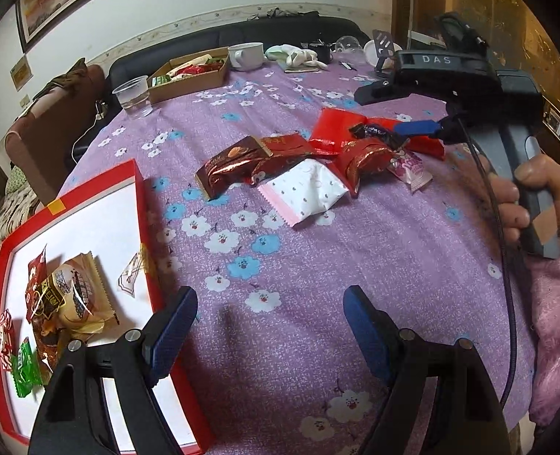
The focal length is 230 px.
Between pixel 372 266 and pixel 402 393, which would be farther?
pixel 372 266

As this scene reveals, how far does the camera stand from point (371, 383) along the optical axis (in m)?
0.104

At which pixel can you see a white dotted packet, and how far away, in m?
[307,192], 0.174 m

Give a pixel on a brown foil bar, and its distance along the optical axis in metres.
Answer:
(229, 167), 0.196 metres

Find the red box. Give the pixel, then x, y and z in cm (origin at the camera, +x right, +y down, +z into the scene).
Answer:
(142,223), at (-11.0, -0.3, 15.8)

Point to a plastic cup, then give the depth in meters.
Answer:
(134, 97), 0.305 meters

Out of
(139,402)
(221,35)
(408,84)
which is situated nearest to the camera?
(139,402)

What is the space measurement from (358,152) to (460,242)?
4.93 inches

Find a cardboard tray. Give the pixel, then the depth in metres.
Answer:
(189, 78), 0.355 metres

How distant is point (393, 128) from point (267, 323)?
0.246 metres

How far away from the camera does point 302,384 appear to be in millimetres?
108

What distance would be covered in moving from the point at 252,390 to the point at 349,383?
5.7cm

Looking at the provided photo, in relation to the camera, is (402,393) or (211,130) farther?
(211,130)

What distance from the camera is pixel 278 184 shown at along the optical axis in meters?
0.189

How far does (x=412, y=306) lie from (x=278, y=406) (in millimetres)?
108

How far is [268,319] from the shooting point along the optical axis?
0.133 meters

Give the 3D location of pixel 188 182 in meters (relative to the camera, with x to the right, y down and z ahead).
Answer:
(-0.092, -0.046, 0.214)

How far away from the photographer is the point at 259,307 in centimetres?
13.8

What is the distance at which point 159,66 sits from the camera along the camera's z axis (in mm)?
1025

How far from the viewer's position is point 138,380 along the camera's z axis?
0.158ft

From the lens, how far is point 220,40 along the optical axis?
1022mm

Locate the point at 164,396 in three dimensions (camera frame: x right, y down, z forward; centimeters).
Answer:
(-7.0, 10.5, 9.8)
